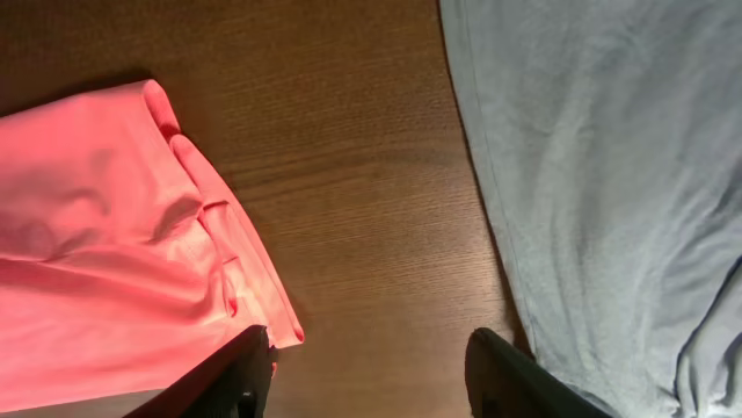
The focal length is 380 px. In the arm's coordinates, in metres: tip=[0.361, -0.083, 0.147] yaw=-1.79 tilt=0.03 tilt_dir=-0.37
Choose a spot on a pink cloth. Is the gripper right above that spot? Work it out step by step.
Pink cloth: at (140, 280)
Spot straight below the gripper: (367, 168)
Error right in the picture ≈ -0.146 m
Error up in the picture ≈ -0.067 m
Picture right, in the arm's axes = (cos(yaw), sin(yaw)) = (cos(-1.79), sin(-1.79)) = (-0.217, -0.976)
Picture up, in the arm's axes = (-sin(yaw), cos(yaw)) = (0.976, -0.217)
Move = error right × picture right + error up × picture up = -0.146 × (-0.217, -0.976) + (-0.067) × (0.976, -0.217) = (-0.034, 0.157) m
Target = tip + move = (0.361, -0.083) + (-0.034, 0.157) = (0.327, 0.074) m
Distance to move = √((-0.034)² + 0.157²) = 0.161 m
Lined up (within 0.02 m)? 0.161 ≥ 0.02, so no
